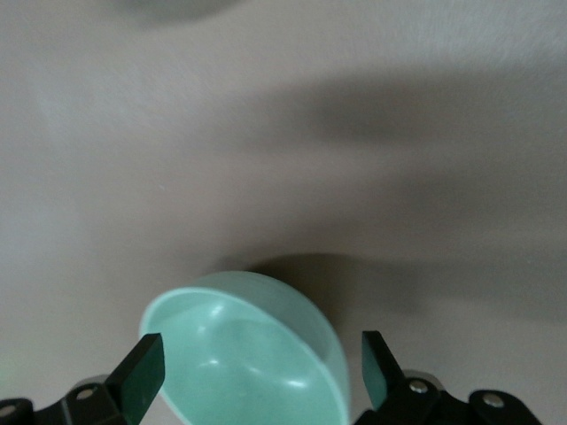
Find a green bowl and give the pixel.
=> (240, 354)
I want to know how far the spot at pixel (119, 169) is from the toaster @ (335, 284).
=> I can't find the toaster in this picture.
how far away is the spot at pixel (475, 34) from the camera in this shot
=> 13.5 centimetres
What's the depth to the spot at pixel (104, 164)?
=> 24.6 centimetres
